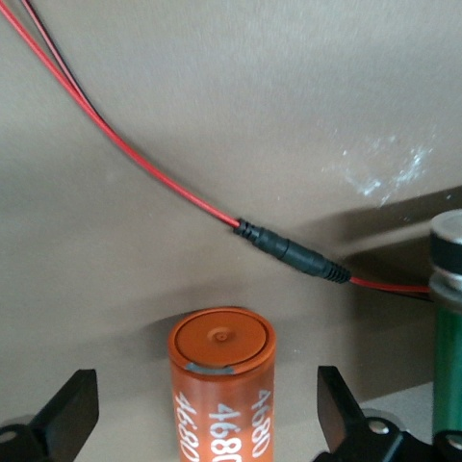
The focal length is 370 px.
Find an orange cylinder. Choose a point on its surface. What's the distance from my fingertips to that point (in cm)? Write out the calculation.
Where the fingertips would meet: pixel (209, 376), depth ~ 16.4 cm
Orange cylinder: pixel (220, 346), depth ~ 15.1 cm
Ahead = object depth - fingertip depth = 15.1 - 16.4 = -1.3 cm
Right of the fingertips ~ 0.5 cm
Down from the fingertips ~ -1.7 cm
Distance = sqrt(ahead**2 + right**2 + down**2) = sqrt((-1.3)**2 + 0.5**2 + (-1.7)**2) = 2.2 cm
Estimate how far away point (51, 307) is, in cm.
16.2
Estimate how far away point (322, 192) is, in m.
0.165
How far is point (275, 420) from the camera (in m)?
0.206
